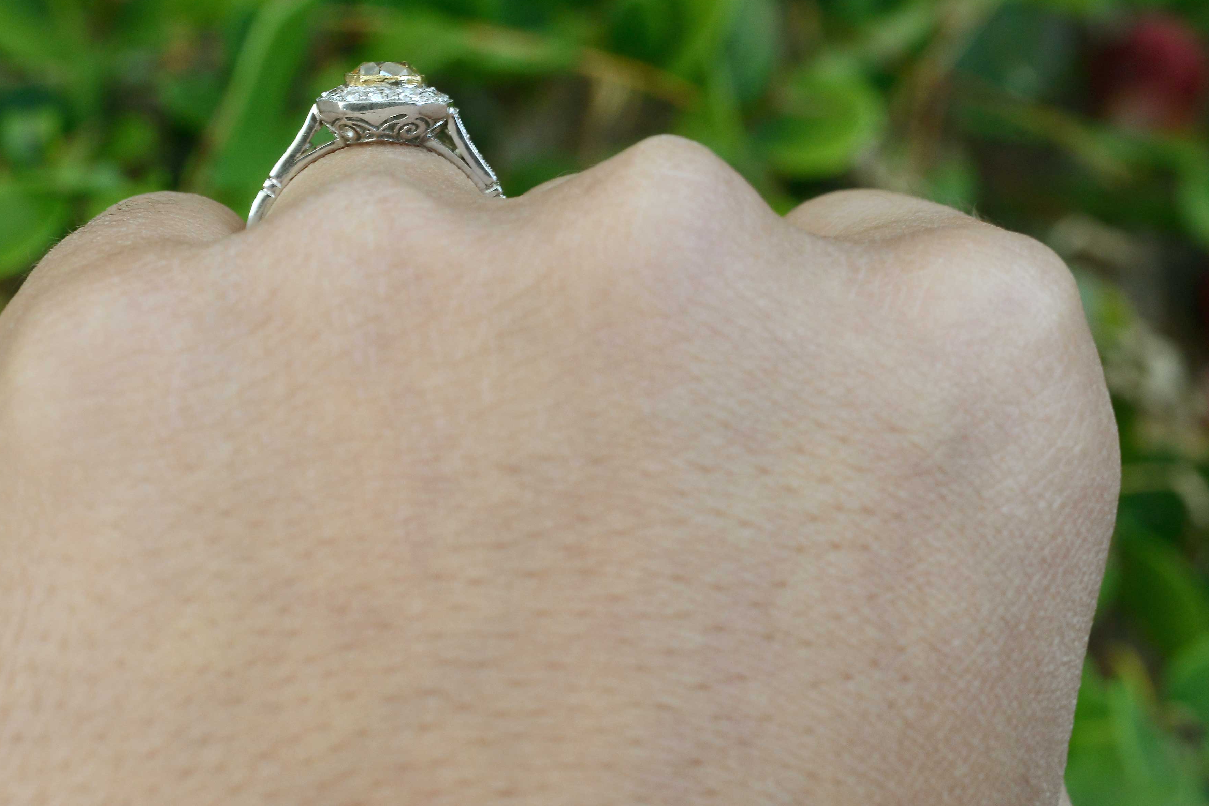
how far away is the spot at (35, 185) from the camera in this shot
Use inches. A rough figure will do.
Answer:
Close to 7in.
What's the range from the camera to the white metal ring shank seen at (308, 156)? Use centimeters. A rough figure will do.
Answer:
It's roughly 14cm from the lens.
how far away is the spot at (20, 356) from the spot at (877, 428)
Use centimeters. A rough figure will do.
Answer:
About 6cm.
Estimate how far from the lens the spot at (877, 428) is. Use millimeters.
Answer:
Maybe 116mm.
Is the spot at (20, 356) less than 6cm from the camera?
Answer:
No
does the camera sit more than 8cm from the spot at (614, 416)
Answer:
Yes
